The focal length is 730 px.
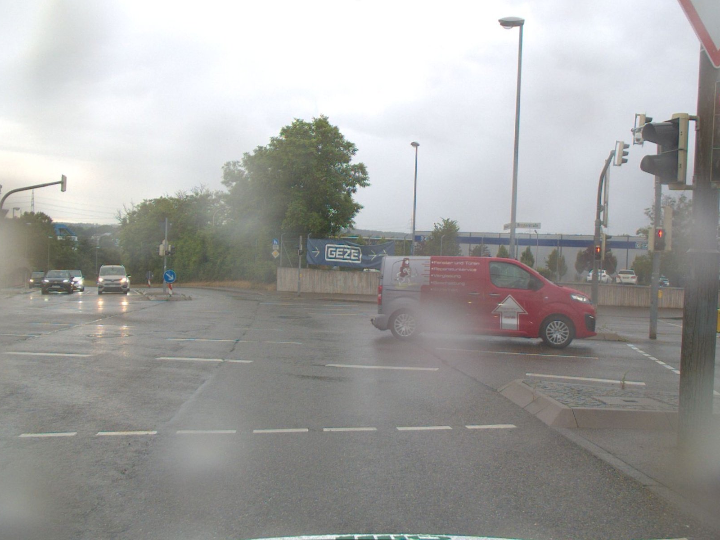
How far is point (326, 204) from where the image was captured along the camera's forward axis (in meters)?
49.7

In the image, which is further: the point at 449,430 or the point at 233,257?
the point at 233,257

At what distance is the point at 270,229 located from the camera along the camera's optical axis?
5082cm

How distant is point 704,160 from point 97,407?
656 centimetres

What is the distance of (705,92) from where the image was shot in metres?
6.34

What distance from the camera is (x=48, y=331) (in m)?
17.7

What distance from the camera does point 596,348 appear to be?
1567cm

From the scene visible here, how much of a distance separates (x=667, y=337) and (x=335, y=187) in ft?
104

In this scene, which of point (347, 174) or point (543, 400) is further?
point (347, 174)

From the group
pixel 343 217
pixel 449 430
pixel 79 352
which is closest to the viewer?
pixel 449 430

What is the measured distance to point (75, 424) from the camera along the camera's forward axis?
7.25 meters

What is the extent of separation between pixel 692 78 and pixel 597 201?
1031 inches

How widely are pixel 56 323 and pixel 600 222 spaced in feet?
72.6

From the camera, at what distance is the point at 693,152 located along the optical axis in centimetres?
632

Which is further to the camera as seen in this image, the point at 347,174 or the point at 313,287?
the point at 347,174

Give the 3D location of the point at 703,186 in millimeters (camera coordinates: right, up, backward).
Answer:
(3016, 702, -6396)

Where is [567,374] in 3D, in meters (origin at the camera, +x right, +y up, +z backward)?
(3.17, -1.51, -11.13)

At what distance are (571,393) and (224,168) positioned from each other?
53007 millimetres

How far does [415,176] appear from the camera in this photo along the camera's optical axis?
3934 cm

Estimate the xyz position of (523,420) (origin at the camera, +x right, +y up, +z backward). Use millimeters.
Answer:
(1668, -1468, -7449)

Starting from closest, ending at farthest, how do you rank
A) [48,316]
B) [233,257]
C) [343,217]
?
[48,316], [343,217], [233,257]

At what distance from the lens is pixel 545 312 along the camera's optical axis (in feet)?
50.9

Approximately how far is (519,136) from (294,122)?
31441 mm
